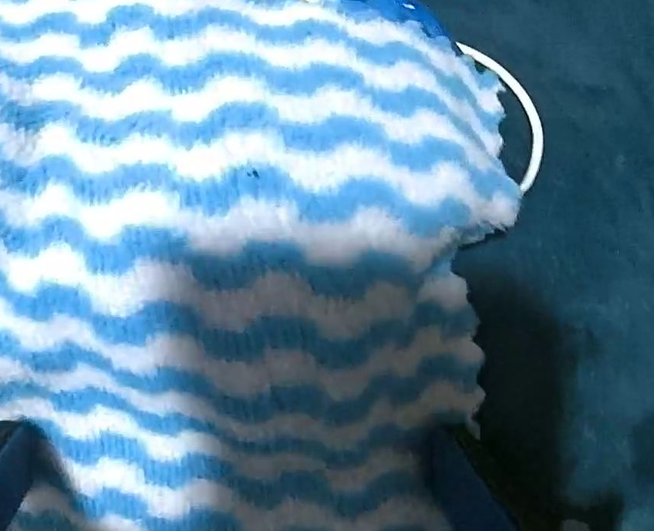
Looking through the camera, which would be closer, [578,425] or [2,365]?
[2,365]

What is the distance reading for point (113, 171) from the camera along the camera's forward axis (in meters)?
0.085

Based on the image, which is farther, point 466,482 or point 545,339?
point 545,339

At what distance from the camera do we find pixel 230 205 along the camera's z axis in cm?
8.5

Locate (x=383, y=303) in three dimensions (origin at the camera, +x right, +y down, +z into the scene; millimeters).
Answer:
(11, 7, 93)

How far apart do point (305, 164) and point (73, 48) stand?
0.063m

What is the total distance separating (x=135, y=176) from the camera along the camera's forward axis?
8.5 cm

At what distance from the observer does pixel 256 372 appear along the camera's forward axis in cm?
8.9

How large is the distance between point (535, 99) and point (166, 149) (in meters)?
0.124

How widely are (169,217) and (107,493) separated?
66mm

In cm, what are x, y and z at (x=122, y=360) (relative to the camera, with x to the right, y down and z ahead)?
(-4.0, 1.9, 8.6)

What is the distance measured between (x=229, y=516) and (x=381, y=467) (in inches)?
1.43

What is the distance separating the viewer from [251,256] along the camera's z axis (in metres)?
0.086

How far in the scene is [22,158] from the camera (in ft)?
0.273

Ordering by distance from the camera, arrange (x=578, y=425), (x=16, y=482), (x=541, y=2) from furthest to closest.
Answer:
(x=541, y=2) → (x=578, y=425) → (x=16, y=482)

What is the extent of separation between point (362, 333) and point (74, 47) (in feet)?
0.304

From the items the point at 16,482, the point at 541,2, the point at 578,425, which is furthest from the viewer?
the point at 541,2

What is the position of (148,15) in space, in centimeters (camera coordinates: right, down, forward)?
(-3.8, -5.9, 9.2)

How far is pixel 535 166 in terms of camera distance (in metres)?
0.135

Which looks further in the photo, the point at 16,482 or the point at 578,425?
the point at 578,425

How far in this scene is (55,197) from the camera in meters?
0.084

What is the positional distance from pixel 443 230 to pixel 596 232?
6.7 centimetres

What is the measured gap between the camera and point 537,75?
0.149m
